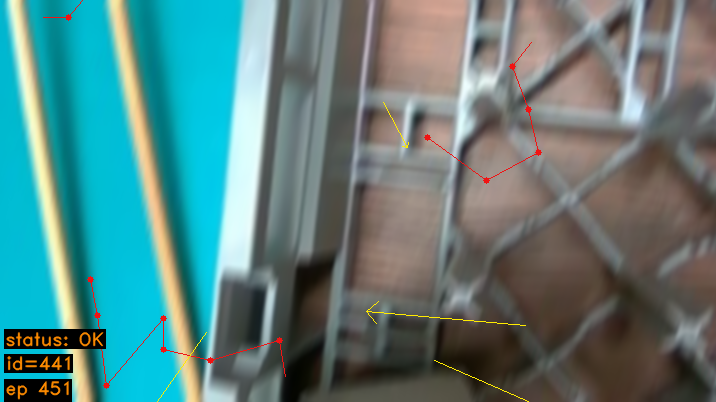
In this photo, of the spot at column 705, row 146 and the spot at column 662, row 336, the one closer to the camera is the spot at column 662, row 336.
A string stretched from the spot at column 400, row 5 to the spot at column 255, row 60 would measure 103 millimeters.
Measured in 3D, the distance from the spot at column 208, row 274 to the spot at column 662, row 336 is 172 millimeters.
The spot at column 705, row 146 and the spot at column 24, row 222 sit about 260 millimeters from each other.
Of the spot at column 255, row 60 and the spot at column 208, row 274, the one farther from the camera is the spot at column 208, row 274.
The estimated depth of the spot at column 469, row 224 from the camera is 277 millimeters.
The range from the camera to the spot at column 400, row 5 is 278 millimeters.
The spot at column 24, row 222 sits 315 millimeters from the camera.
